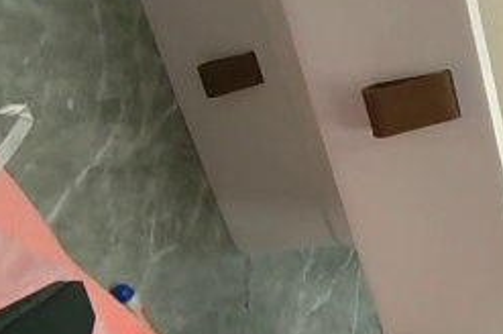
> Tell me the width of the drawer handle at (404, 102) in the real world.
2.1 centimetres
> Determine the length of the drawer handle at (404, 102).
3.5 centimetres
